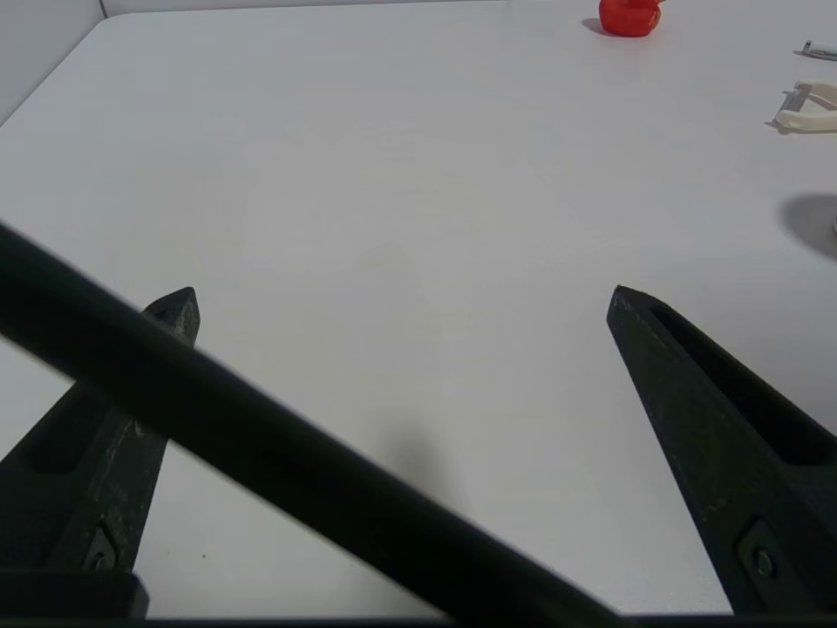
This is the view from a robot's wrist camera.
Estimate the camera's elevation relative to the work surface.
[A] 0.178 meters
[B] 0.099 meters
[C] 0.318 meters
A
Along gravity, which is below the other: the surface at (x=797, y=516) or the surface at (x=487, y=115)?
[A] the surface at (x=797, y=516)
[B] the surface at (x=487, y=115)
B
